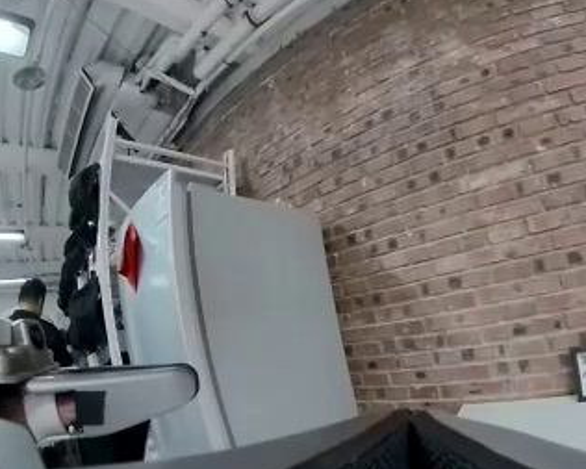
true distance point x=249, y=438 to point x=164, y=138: 198.9 cm
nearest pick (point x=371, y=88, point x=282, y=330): point x=282, y=330
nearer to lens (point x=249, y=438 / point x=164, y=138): point x=249, y=438
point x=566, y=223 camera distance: 50.2 cm
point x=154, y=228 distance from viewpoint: 69.8 cm
